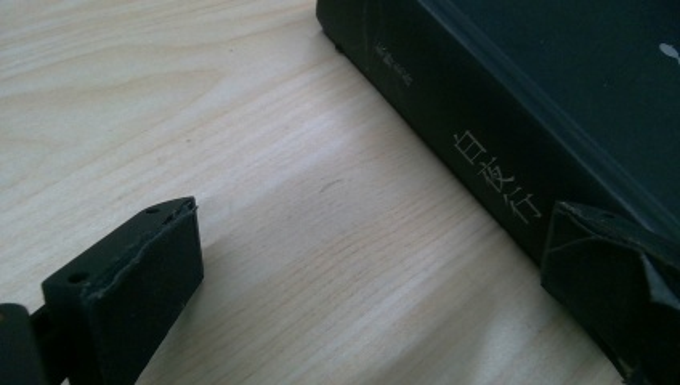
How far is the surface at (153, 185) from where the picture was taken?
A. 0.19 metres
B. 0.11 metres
B.
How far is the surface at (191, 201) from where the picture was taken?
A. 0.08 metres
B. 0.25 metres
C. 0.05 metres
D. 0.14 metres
A.
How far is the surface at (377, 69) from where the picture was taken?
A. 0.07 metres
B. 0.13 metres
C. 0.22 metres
B.
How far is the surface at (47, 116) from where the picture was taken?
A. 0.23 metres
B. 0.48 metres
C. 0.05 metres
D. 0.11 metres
D.
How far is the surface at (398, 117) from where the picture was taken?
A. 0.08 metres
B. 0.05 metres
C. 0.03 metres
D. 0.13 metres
D.
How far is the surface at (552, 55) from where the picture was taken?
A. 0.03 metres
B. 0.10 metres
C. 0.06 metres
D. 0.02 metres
B.
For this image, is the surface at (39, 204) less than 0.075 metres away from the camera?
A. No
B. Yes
A.
